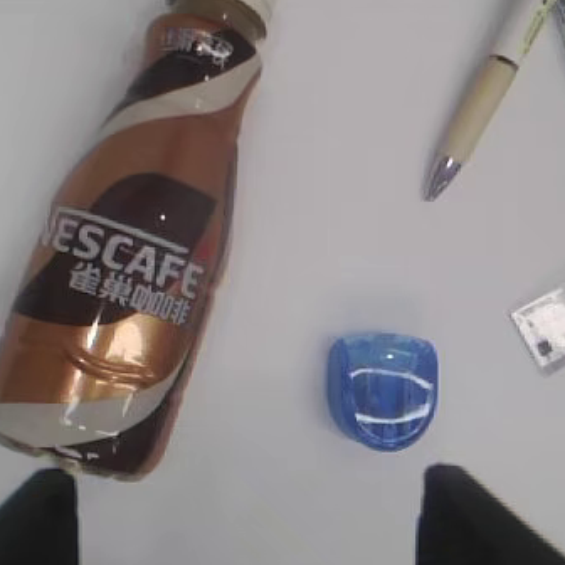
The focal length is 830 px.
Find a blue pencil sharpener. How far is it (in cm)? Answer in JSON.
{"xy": [380, 374], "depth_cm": 28.4}
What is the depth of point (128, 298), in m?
0.228
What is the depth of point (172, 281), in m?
0.233
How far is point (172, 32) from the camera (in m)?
0.248
